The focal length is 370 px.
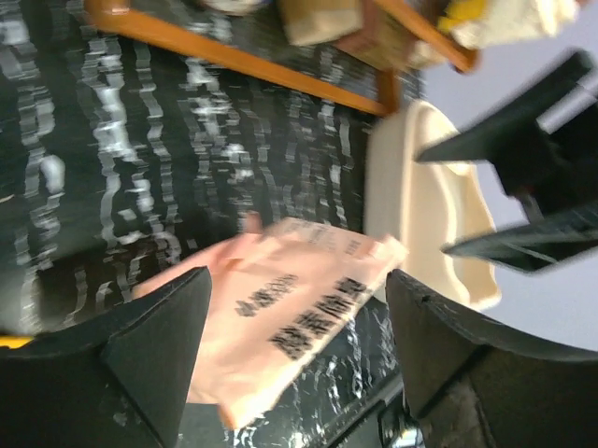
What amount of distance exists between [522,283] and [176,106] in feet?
2.62

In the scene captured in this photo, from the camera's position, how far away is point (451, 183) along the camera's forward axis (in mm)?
713

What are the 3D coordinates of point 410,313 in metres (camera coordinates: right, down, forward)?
(0.034, 0.027, 0.113)

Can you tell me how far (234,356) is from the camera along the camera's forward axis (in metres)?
0.21

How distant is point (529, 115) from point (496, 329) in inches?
9.34

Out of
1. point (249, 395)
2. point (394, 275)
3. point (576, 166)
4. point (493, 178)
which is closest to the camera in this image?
point (394, 275)

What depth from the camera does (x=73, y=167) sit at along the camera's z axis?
287mm

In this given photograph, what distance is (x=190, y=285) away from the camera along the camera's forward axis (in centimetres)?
12.1

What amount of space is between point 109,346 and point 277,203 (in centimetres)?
39.3

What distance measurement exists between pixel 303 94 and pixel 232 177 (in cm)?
18.1

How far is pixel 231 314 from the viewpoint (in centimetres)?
23.3

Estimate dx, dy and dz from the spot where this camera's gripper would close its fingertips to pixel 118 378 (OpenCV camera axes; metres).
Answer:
(-0.036, 0.012, -0.074)

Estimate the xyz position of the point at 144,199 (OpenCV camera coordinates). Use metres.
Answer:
(-0.142, -0.026, 0.330)

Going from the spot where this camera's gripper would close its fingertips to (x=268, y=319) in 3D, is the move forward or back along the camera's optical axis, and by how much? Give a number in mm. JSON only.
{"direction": "forward", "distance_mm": 93}

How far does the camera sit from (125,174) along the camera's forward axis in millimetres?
318

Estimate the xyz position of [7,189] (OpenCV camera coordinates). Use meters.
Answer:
(-0.207, -0.027, 0.255)

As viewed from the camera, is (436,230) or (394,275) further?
(436,230)

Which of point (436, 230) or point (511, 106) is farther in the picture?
point (436, 230)

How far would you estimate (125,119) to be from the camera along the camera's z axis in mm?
320

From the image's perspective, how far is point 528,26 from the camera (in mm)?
446

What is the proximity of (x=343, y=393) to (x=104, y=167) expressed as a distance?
0.46 m

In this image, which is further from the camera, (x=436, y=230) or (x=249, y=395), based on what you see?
(x=436, y=230)

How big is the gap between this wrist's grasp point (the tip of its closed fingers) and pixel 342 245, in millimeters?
210

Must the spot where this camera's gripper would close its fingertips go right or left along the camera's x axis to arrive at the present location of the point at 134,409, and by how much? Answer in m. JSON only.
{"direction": "left", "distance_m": 0.036}

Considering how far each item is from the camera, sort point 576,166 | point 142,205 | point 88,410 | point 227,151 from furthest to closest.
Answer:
point 227,151
point 142,205
point 576,166
point 88,410

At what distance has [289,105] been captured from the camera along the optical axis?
1.584 ft

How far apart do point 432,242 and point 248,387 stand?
394 mm
